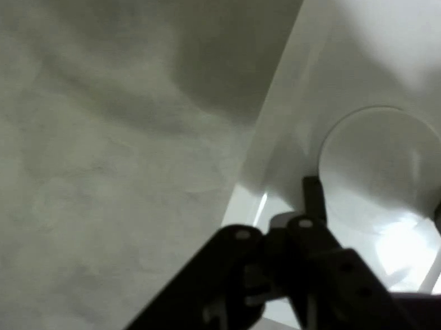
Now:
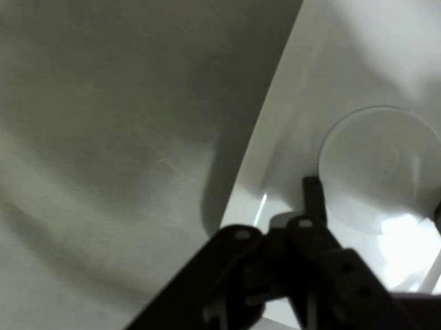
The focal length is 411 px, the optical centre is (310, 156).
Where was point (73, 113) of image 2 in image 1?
[141, 81]
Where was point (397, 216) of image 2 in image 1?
moved
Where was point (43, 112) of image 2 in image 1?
[125, 82]
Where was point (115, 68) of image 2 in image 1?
[163, 52]
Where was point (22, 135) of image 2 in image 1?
[114, 97]
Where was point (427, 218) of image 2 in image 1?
moved
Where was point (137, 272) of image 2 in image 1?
[186, 175]
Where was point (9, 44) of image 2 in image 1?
[103, 44]
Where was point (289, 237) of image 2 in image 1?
on the gripper
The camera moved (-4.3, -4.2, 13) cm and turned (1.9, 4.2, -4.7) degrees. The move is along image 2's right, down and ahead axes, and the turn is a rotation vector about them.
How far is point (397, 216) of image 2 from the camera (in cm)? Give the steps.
Same point in image 1: it moved, so can't triangulate
Estimated depth ≈ 17.5 cm
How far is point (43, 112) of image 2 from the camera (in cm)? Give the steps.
Same point in image 1: (125, 82)
Lens distortion: small
Without the rotation = (125, 82) rotated by (-1.9, -4.2, 4.7) degrees = (95, 77)
Parallax in x = 95 − 43 = 52 px
Pixels from centre = 95 − 310 = -215 px
Depth = (focal length × move right − pixels from centre × move ahead) ÷ parallax = (411 × (-4.3) − (-215) × 13) ÷ 52 = (-1767.3 − (-2795)) ÷ 52 = 1027.7 ÷ 52 = 19.8 cm
